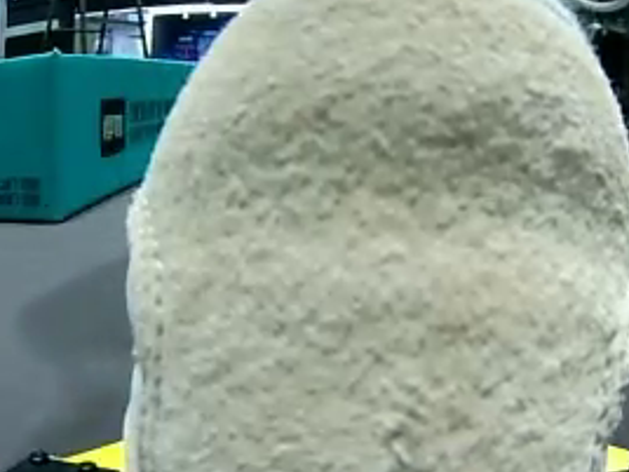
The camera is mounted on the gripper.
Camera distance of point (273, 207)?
2.2 inches
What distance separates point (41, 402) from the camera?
6.2 inches
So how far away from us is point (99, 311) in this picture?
9.3 inches
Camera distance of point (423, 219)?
2.1 inches
